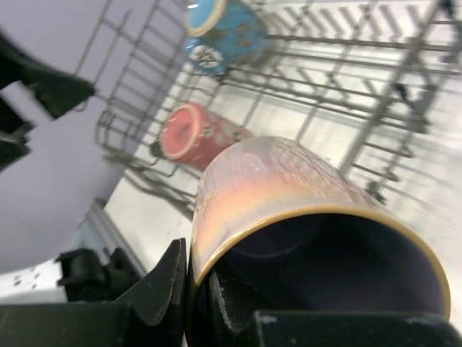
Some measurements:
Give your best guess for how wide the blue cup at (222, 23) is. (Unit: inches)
5.0 in.
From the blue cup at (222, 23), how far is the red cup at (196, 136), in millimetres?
195 mm.
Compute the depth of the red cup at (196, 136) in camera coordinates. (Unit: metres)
0.431 m.
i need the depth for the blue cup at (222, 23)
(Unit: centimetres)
50.1 cm.
